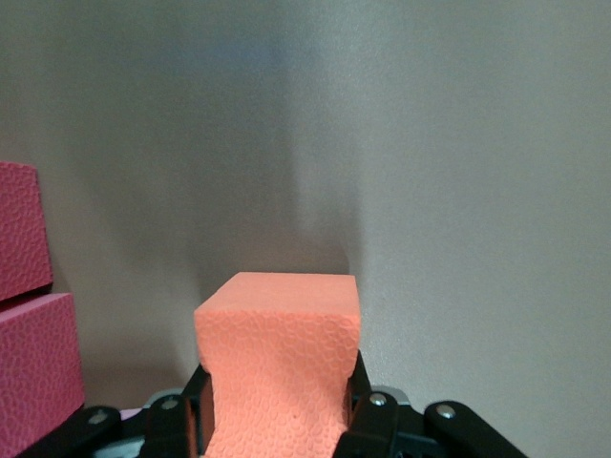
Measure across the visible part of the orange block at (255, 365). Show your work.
True size ≈ 5.3 cm
Endpoints: (202, 365), (354, 365)
Apparent size = 354 − 202 = 152 px
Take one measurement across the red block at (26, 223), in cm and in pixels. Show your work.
True size ≈ 6.1 cm
Endpoints: (26, 165), (26, 291)
Apparent size = 291 − 165 = 126 px
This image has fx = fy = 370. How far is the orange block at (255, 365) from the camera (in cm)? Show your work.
Depth = focal length × true size / apparent size = 370 × 5.3 / 152 = 12.9 cm
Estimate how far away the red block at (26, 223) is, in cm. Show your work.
Depth = focal length × true size / apparent size = 370 × 6.1 / 126 = 17.9 cm
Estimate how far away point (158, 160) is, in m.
0.19
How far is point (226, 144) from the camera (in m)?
0.19
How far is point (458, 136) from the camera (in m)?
0.19
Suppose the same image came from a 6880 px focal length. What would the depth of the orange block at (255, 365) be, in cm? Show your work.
Depth = focal length × true size / apparent size = 6880 × 5.3 / 152 = 239.9 cm
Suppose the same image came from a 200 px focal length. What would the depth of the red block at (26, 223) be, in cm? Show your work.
Depth = focal length × true size / apparent size = 200 × 6.1 / 126 = 9.7 cm
